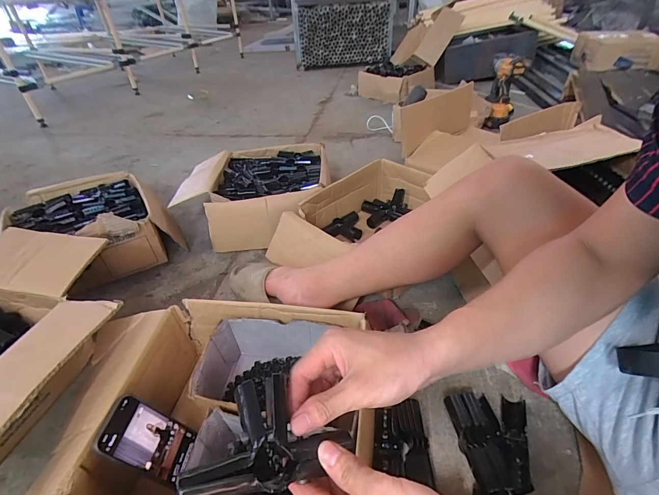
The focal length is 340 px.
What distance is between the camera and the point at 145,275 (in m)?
0.86

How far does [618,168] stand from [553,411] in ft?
1.67

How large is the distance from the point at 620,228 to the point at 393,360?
24.3cm

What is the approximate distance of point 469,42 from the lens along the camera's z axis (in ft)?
6.61

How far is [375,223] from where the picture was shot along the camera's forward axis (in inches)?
36.90

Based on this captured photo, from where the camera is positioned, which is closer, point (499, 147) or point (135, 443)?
point (135, 443)

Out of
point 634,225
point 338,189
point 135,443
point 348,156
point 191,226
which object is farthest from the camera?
point 348,156

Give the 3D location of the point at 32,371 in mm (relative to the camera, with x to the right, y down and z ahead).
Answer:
(-397, 165, 461)

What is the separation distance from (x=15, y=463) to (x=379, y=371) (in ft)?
2.02

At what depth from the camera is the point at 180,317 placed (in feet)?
1.93

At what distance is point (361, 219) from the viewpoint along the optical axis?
0.98m

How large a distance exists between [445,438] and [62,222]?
0.97m

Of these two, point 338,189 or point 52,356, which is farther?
point 338,189

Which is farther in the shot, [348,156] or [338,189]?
[348,156]

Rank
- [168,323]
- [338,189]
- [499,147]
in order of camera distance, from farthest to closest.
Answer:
[338,189]
[499,147]
[168,323]

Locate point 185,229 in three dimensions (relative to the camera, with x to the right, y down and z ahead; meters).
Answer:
(-0.426, -0.052, 1.017)

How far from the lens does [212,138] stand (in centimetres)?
168.2

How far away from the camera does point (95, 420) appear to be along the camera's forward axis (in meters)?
0.43

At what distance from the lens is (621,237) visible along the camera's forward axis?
0.32m

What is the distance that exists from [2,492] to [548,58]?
2.83 m

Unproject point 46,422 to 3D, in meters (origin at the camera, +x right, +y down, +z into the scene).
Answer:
(-0.473, 0.292, 0.575)

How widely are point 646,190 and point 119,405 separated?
0.61 metres

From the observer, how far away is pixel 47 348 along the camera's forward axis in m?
0.49
